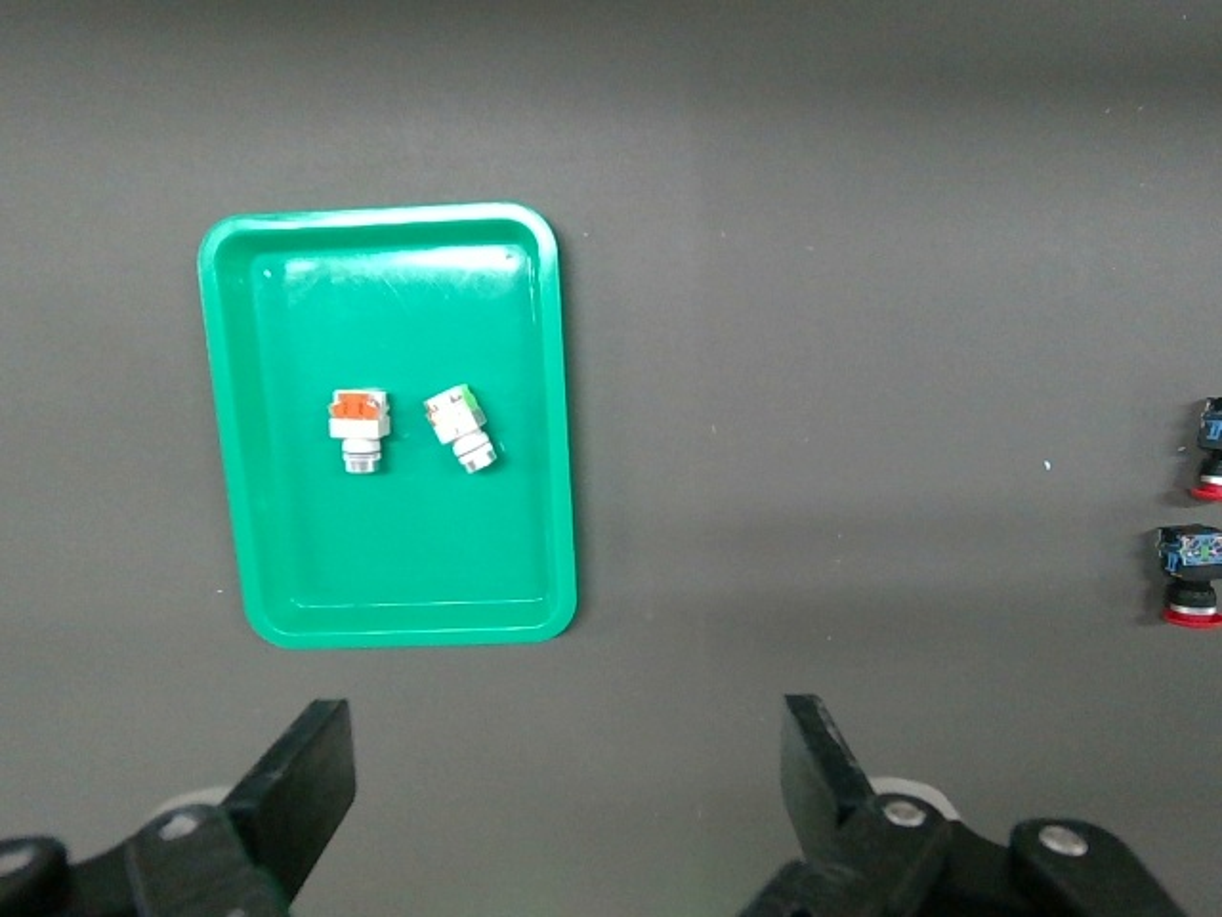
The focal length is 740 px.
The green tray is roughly 264 mm across.
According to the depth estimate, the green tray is 565 mm from the camera.
